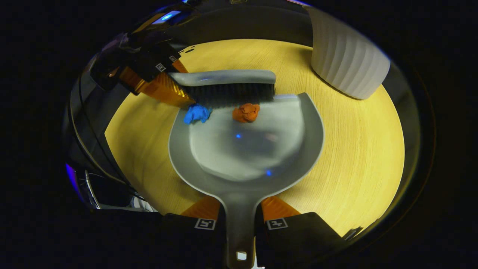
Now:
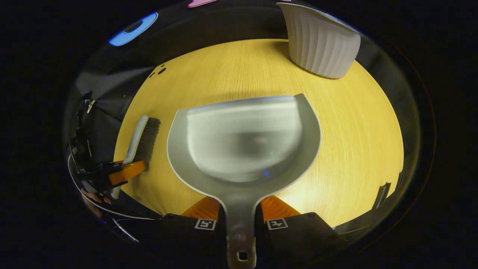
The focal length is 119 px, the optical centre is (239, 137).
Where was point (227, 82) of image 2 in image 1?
hidden
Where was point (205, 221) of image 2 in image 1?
on the gripper
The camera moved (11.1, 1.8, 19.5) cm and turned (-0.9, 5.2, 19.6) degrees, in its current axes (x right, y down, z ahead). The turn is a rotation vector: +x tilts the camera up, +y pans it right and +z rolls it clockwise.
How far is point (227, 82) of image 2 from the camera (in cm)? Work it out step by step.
In image 1: hidden, so can't triangulate
Estimated depth ≈ 25.1 cm
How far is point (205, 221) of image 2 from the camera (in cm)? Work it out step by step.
In image 1: it moves with the camera, so can't triangulate
Estimated depth ≈ 6.5 cm
